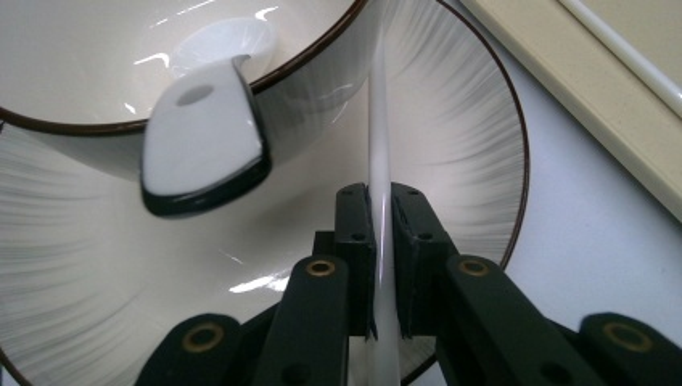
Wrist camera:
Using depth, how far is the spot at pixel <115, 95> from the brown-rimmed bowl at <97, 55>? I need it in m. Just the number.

0.015

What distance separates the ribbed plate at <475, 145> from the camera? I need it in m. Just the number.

0.123

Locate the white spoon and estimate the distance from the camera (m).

<205, 145>, 0.046 m

